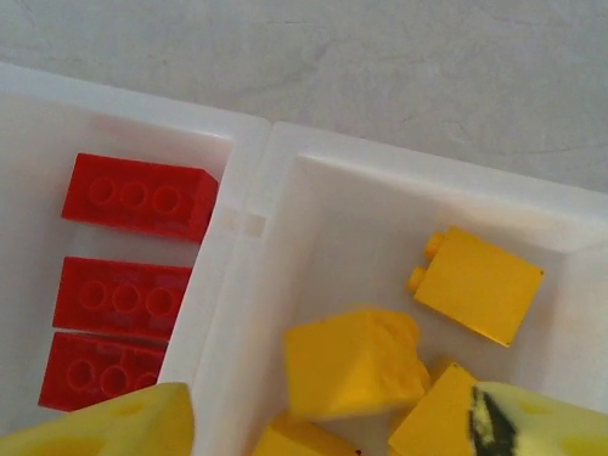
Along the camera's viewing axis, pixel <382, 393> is 160 mm out.
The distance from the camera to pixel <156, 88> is 257 mm.
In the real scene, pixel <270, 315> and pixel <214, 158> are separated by 62 mm, point to point.
